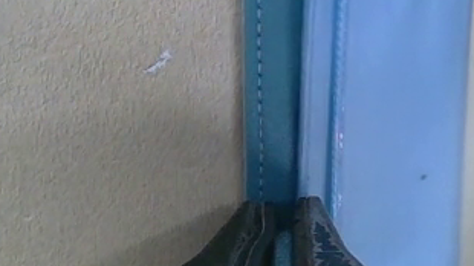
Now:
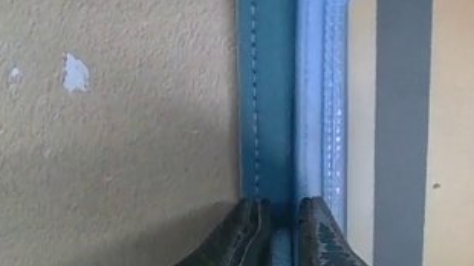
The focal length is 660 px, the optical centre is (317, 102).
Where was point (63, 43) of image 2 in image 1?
out of view
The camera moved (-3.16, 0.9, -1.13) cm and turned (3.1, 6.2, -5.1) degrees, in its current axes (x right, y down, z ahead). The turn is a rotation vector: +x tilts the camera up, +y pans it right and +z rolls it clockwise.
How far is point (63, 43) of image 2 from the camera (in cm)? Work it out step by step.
Same point in image 1: out of view, so can't triangulate
Estimated depth: about 12.7 cm
